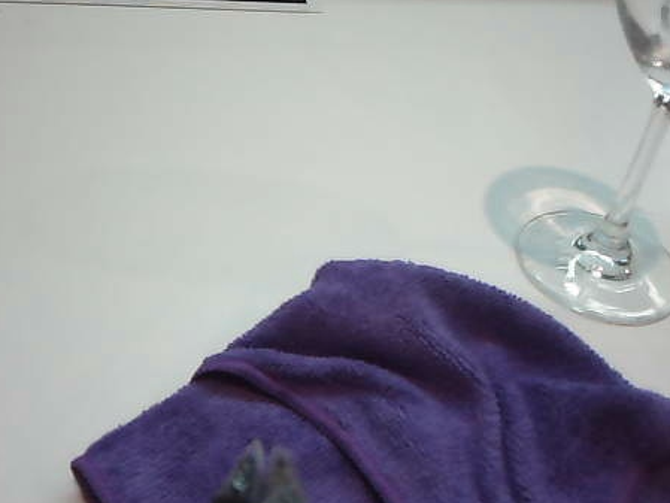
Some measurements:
camera range to point <478, 55> (inches) = 18.2
purple cloth in view = Y.
